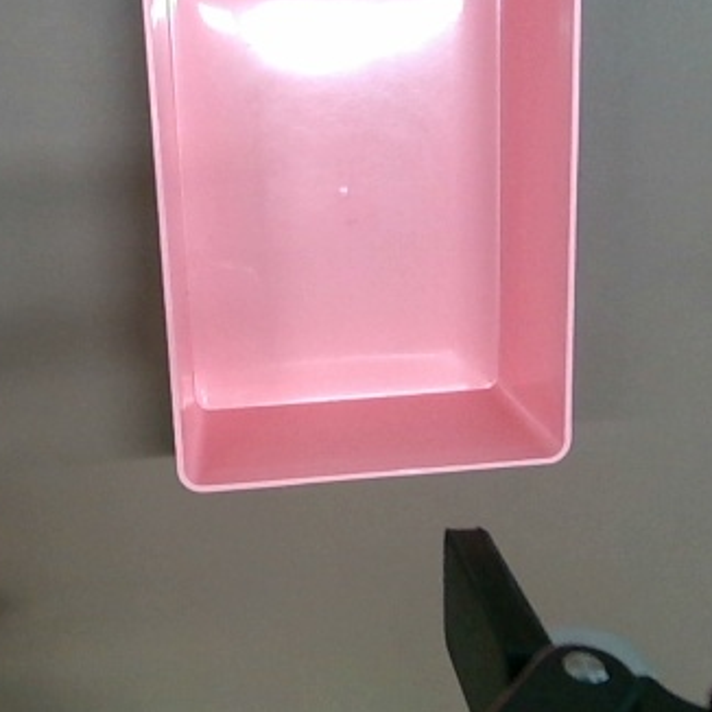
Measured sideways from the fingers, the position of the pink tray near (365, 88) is 3.6 in to the right.
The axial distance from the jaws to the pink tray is 16.3 in.
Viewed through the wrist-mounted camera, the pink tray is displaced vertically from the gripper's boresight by 4.3 in up.
